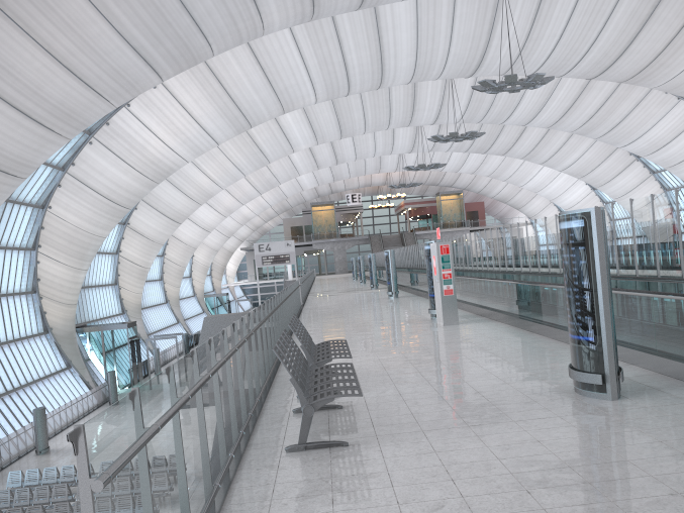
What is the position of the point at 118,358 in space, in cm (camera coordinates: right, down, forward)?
(-1323, 610, 5417)

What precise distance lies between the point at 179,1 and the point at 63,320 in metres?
26.0

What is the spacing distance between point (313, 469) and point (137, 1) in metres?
24.2

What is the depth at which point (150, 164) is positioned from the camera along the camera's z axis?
48567 mm

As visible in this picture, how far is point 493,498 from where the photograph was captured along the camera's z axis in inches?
221

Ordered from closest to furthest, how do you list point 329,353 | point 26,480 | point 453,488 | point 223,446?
point 453,488, point 223,446, point 329,353, point 26,480

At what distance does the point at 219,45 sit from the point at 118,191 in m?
17.5

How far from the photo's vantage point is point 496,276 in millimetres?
25839

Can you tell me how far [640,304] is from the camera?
1064cm

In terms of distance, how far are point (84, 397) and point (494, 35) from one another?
2837 centimetres

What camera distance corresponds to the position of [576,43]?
157 ft

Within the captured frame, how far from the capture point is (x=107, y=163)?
153 feet

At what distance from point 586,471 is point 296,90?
1740 inches

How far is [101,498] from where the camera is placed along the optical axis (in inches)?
139

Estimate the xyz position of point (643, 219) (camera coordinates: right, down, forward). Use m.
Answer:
(4.93, -0.60, 14.42)

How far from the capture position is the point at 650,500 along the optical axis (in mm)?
5207

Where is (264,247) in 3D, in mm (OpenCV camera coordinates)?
(-2987, -331, 34871)

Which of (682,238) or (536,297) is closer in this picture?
(682,238)

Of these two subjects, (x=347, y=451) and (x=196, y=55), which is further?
(x=196, y=55)

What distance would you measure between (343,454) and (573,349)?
304 cm

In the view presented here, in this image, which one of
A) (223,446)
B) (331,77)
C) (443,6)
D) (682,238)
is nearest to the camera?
(223,446)

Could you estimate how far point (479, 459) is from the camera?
6.66m
